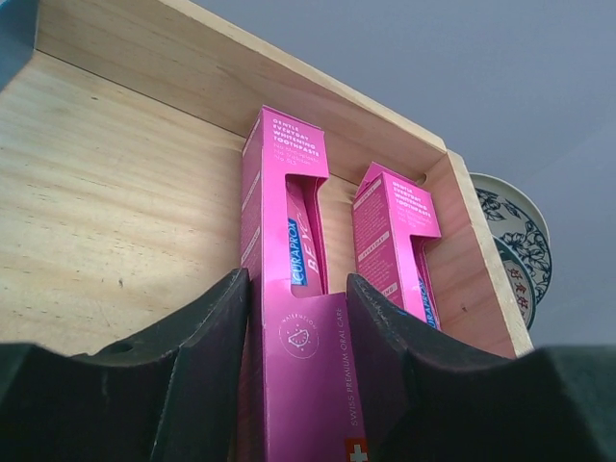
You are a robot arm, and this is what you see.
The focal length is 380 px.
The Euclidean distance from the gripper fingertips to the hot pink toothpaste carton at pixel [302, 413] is 2.0 inches.
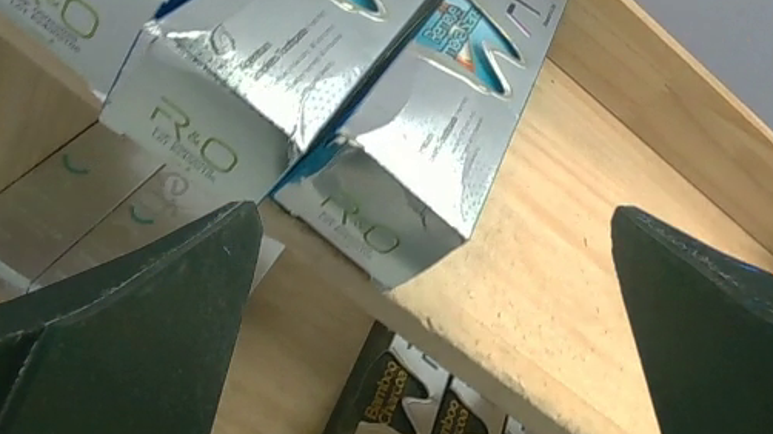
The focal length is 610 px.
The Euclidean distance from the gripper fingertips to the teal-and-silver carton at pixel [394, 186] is 0.6 inches.
